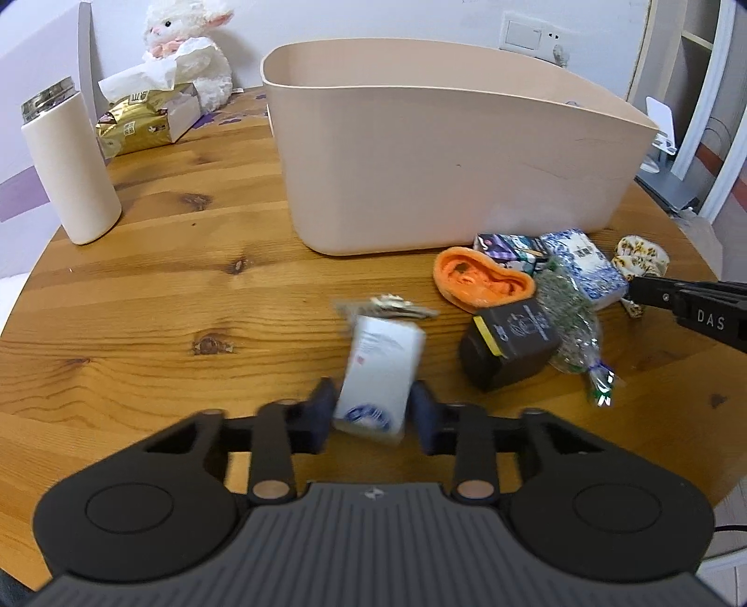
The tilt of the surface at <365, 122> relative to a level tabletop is 84°.
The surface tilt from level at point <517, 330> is 0°.
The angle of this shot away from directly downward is 40°.
